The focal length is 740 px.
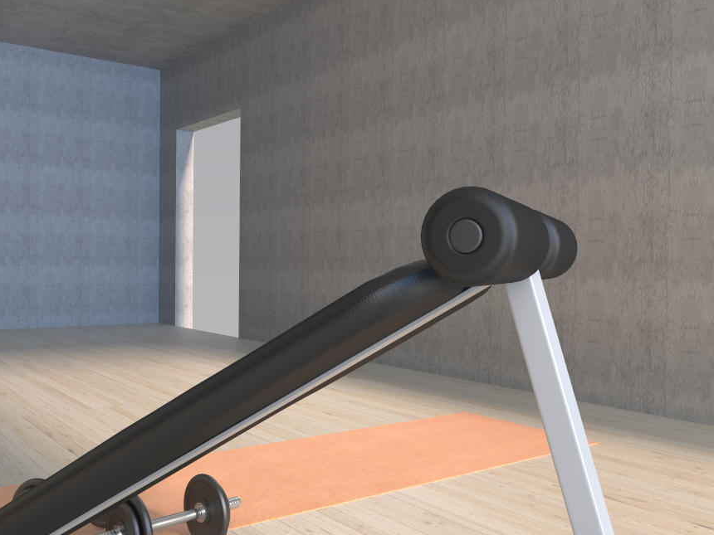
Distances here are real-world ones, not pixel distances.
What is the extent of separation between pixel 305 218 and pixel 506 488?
377 cm

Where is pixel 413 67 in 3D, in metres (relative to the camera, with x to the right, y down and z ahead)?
(0.36, -1.28, 4.72)

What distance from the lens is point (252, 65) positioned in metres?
6.45

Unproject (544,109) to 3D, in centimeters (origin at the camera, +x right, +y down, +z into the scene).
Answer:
(99, -83, 386)

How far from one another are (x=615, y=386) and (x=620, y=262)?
60 cm

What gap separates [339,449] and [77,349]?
3611 mm

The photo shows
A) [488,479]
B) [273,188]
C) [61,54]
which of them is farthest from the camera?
[61,54]

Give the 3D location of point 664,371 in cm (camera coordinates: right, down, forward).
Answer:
(140, 47, 329)

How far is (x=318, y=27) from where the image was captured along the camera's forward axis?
561 cm

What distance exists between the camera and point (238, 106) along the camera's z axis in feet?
21.8

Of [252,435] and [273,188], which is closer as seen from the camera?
[252,435]

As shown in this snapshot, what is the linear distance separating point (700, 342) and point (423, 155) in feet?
6.90

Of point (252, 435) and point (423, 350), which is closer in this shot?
point (252, 435)

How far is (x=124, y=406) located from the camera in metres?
3.46

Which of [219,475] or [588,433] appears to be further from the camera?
[588,433]

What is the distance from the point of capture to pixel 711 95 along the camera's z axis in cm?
313

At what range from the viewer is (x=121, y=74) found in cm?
790

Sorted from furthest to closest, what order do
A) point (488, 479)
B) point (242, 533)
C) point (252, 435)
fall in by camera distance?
1. point (252, 435)
2. point (488, 479)
3. point (242, 533)

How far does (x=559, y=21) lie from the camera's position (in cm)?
378

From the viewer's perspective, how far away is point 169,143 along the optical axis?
7922 millimetres

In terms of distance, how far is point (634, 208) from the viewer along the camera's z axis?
3.42 metres

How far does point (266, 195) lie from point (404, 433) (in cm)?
367

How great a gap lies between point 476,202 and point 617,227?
3.13 m
